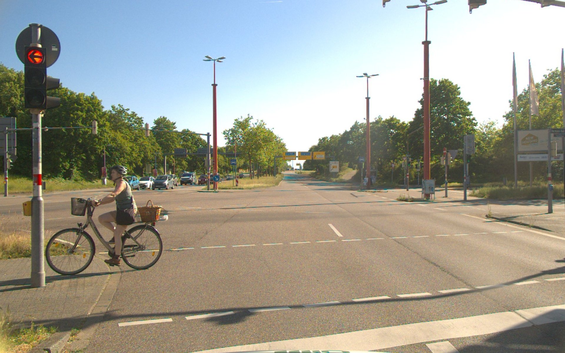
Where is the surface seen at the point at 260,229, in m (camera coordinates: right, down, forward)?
(-0.77, 1.55, 13.89)

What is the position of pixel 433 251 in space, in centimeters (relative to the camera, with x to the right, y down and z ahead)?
(309, 156, 1004)

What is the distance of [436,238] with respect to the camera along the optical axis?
12.1 meters

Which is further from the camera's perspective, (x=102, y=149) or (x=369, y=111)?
(x=102, y=149)

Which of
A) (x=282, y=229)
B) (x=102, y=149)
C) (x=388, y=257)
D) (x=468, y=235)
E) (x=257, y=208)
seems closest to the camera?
(x=388, y=257)

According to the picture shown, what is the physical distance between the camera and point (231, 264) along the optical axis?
849 cm

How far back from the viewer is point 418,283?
7.09 meters

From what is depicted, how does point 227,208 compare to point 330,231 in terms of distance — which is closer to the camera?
point 330,231

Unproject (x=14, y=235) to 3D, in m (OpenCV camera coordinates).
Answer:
(-6.07, 1.31, 10.56)

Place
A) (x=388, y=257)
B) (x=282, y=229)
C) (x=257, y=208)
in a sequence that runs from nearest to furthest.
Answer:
(x=388, y=257) < (x=282, y=229) < (x=257, y=208)

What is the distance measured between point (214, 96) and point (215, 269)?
135 feet

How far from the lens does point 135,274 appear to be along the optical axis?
7.62m

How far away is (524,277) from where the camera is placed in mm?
7378

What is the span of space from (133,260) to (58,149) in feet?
196

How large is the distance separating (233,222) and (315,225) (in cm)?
271

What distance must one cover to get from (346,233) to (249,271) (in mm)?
5490

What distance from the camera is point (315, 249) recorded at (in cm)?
1023

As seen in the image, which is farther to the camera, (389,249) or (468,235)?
(468,235)

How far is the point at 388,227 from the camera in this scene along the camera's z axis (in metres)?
14.4

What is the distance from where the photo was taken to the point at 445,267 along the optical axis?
8266 mm

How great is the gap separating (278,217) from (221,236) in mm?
5391

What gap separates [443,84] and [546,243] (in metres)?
59.6

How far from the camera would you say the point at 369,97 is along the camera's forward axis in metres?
55.0
